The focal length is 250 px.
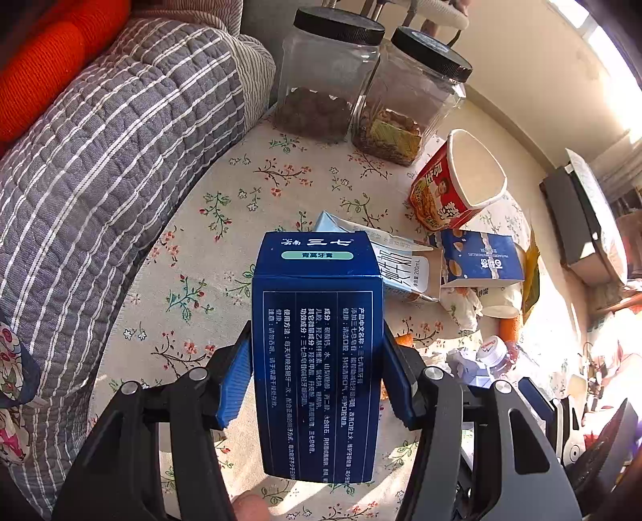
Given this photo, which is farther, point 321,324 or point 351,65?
point 351,65

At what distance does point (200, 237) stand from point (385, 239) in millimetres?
164

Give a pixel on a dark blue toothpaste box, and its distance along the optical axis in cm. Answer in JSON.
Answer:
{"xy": [316, 353], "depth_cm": 9.1}

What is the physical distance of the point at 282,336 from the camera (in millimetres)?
92

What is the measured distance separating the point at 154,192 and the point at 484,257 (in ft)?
0.984

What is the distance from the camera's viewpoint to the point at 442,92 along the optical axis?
0.602 feet

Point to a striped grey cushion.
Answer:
(112, 160)

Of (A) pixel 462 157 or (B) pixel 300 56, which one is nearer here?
(B) pixel 300 56

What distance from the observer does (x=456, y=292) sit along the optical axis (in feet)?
0.688

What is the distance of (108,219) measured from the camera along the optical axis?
0.129 meters

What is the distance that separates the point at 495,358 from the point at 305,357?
217 mm

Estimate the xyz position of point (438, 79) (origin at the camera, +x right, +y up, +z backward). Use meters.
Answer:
(0.119, 0.182, -0.169)

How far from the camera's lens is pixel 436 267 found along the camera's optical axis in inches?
7.77

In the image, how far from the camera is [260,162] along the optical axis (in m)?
0.242

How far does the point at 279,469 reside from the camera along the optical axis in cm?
8.6

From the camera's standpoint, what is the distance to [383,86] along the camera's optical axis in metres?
0.205

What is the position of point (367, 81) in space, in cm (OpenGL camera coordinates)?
(5.4, 19.5, -20.5)

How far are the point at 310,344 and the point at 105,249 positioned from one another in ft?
0.565

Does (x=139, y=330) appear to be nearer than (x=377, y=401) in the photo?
No
